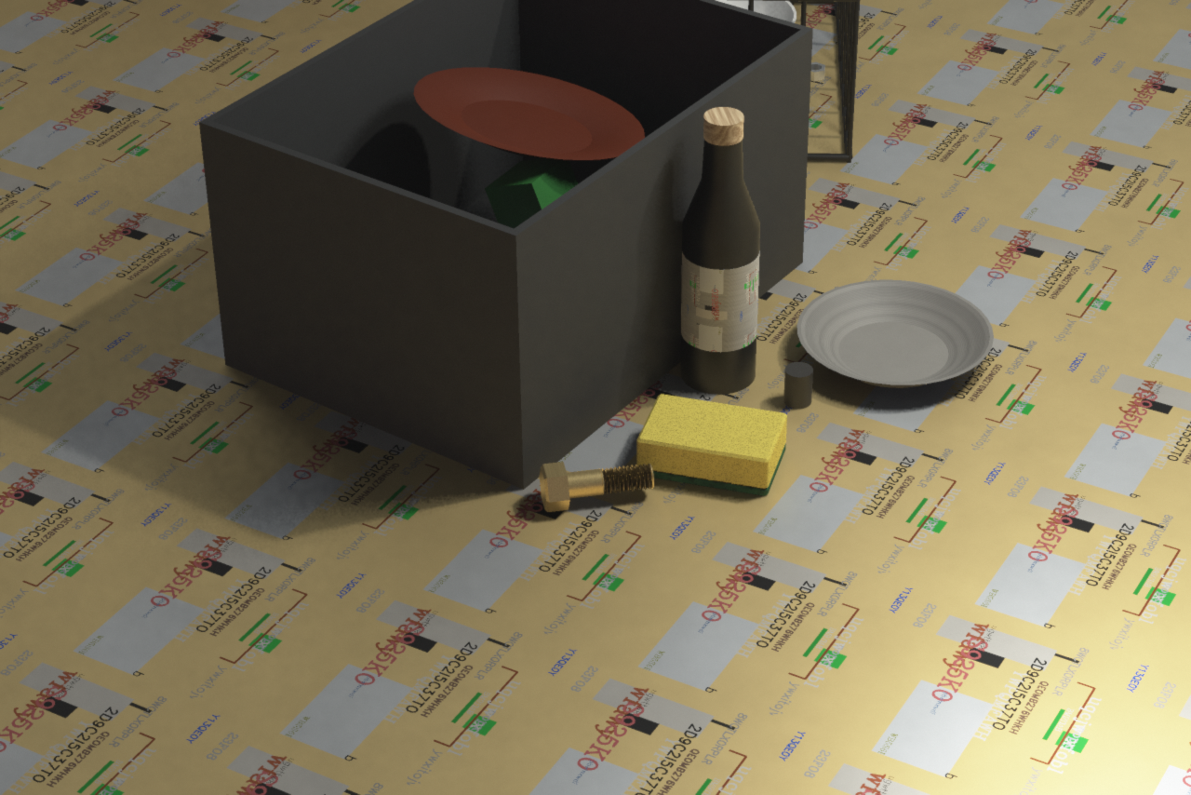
| the plate @ (895, 332) distance from viewpoint | 206 centimeters. |
| nearer to lens (point (1084, 99) / the cap @ (798, 384)) | The cap @ (798, 384). |
| the plate @ (895, 332) ↔ point (18, 29) distance | 102 centimeters. |
| the bottle @ (720, 265) depth value | 193 centimeters. |
